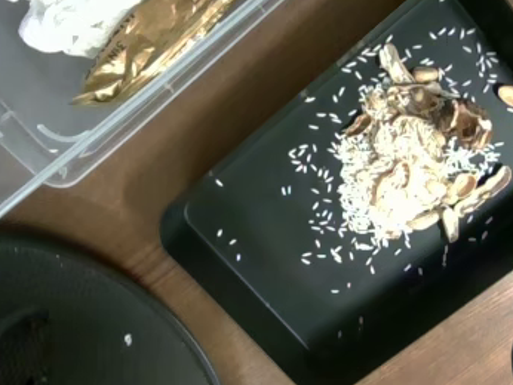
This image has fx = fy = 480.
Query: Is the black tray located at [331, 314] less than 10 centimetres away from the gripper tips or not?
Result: No.
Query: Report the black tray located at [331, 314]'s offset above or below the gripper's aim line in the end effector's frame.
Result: 20.2 centimetres down.
